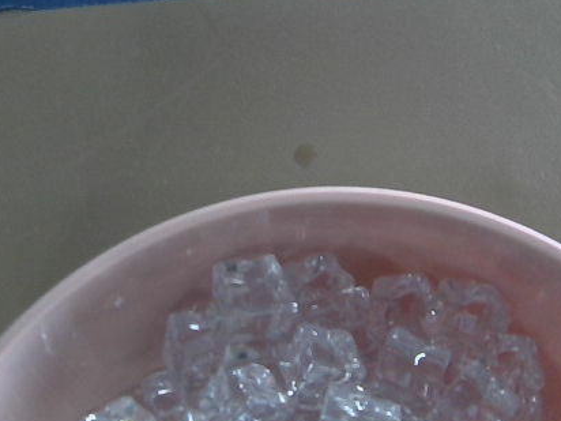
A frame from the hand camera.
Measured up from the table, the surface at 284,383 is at 4.6 cm.
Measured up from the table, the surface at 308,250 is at 5.1 cm.
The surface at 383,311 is 4.1 cm above the table.
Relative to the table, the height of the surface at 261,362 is 4.6 cm.
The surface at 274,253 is 5.4 cm above the table.
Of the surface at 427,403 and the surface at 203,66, the surface at 203,66 is lower.
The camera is 24.3 cm above the table.
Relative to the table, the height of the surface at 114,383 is 4.5 cm.
